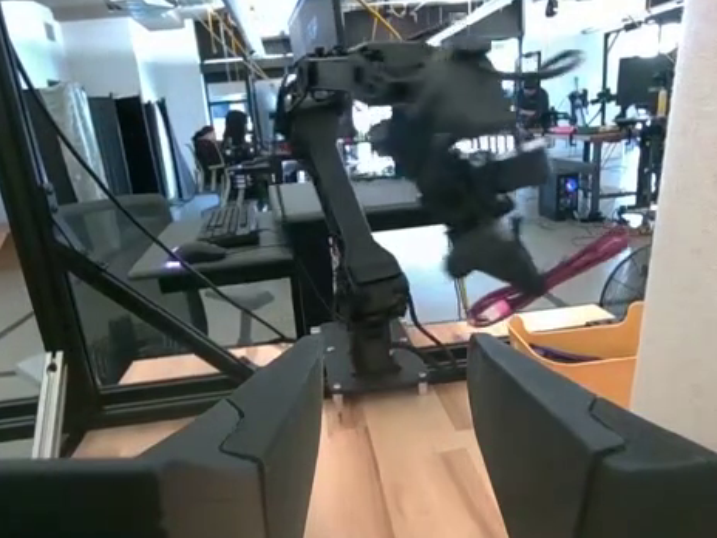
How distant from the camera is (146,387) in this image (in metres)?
0.65

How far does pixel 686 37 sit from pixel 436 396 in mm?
496

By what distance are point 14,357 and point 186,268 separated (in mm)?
2667

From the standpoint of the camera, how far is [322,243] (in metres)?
1.09

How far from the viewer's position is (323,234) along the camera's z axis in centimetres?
109.2

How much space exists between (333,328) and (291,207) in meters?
0.48

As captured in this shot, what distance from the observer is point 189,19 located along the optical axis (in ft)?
14.58

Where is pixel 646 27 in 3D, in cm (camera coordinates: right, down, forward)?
(247.9, -208.0, 427.2)

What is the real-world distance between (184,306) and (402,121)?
0.86 m

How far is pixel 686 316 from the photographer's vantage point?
19.1 centimetres

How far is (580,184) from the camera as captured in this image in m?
4.61

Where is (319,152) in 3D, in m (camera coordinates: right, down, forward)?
(-0.052, -0.153, 0.652)

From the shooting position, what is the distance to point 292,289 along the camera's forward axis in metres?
1.16

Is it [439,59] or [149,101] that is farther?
[149,101]

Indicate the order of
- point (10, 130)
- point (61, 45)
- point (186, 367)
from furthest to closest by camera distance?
point (61, 45) → point (186, 367) → point (10, 130)

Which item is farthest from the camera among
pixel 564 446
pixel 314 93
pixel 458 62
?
pixel 314 93

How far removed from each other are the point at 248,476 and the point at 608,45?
5238mm

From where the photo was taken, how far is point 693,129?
181 mm

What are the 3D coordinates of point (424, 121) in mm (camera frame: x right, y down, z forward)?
(55, -124, 417)

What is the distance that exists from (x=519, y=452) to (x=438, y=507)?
0.41m

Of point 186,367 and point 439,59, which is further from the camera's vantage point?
point 186,367

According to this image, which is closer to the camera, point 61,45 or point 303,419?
point 303,419

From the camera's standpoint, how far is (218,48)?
4.54 m
